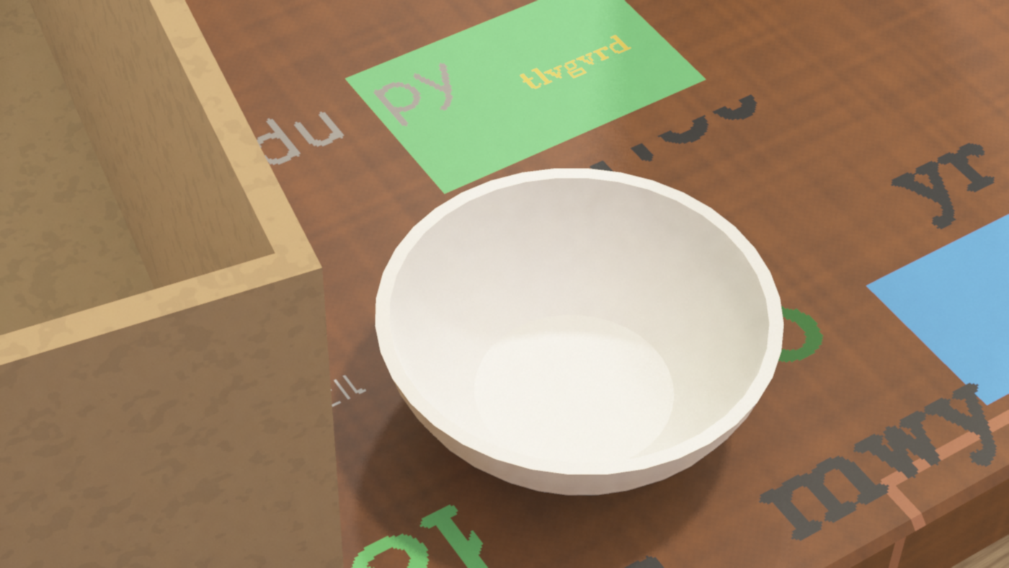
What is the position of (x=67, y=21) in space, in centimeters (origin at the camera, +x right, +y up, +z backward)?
(-10.3, 6.2, -48.8)

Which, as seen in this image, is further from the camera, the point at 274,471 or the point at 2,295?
the point at 2,295

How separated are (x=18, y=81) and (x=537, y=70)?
5.23 inches

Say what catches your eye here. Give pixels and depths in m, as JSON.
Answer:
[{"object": "bowl", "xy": [579, 329], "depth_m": 0.475}]

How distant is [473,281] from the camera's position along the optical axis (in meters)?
0.472

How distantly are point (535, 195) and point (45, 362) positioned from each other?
175 mm

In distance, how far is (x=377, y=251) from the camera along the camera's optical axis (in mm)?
496

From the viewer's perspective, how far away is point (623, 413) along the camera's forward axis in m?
0.458

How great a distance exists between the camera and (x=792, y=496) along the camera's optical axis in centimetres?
44.9

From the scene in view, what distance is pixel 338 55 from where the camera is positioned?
1.780ft

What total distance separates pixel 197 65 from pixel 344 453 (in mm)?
122

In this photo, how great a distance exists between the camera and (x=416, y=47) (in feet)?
1.789

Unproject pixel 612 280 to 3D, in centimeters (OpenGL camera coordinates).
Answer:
(2.5, 0.1, -47.8)

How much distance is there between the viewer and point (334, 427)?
46.0 cm

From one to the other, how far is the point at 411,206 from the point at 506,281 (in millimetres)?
42

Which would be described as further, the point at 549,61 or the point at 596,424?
the point at 549,61

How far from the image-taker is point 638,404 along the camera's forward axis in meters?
0.460
